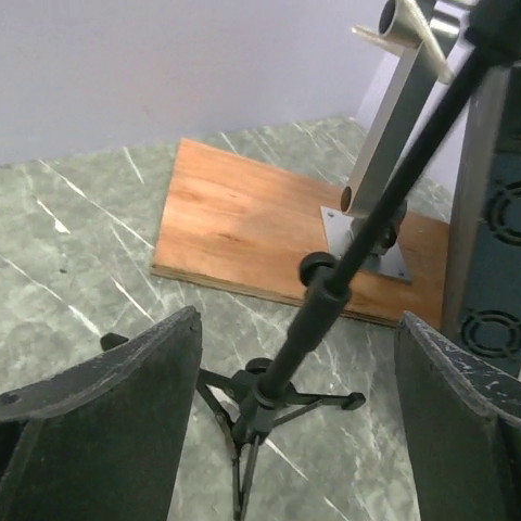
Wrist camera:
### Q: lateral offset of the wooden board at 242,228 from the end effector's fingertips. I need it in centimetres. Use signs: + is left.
7.0

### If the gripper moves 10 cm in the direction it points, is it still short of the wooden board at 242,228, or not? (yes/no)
Yes.

